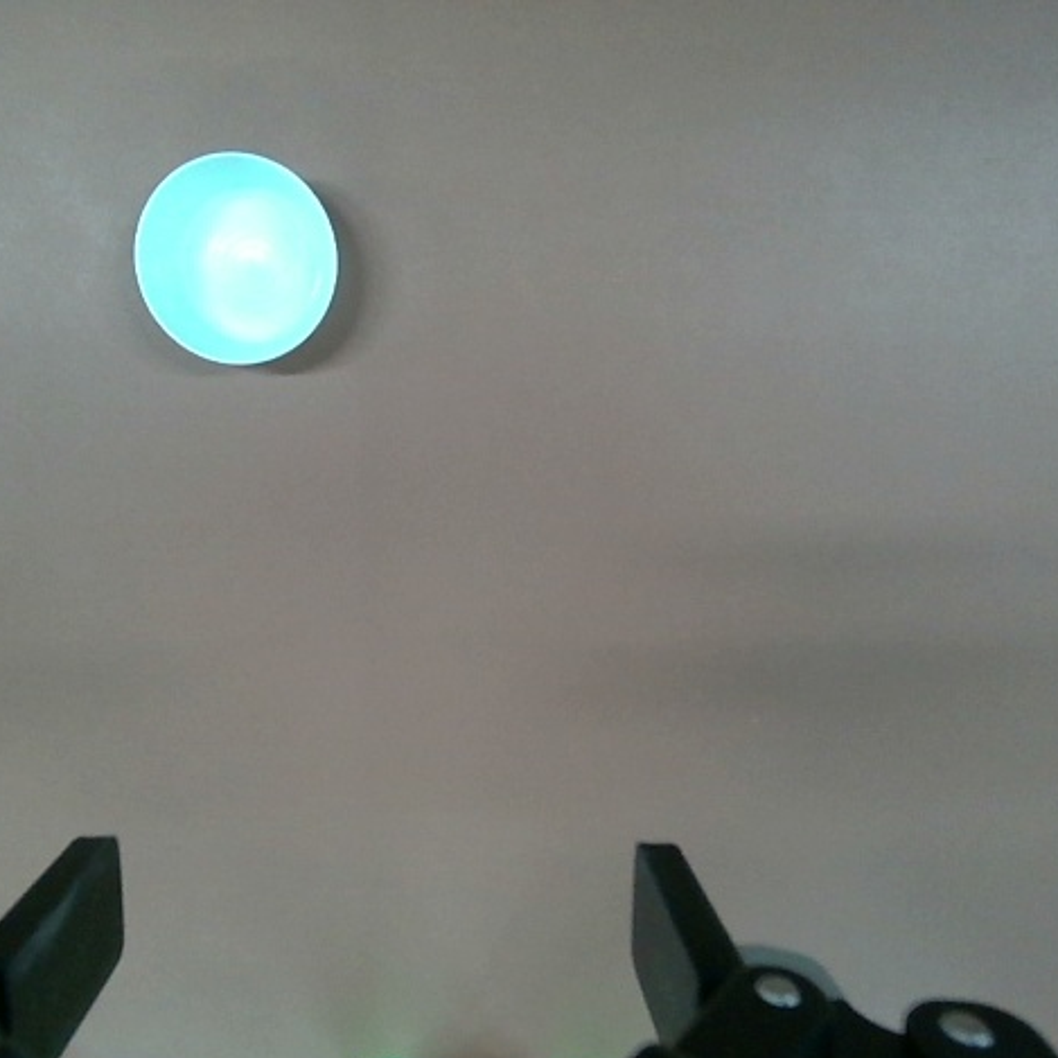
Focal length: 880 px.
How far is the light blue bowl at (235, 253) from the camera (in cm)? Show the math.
Actual size: about 12.0 cm
Edges: (161, 183), (310, 331)
Apparent size = sqrt((310 - 161)^2 + (331 - 183)^2) = 210 px
Depth = focal length * actual size / apparent size = 880 * 12.0 / 210 = 50.3 cm
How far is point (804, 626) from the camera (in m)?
0.600
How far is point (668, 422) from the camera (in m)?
0.571
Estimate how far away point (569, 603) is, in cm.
60.0
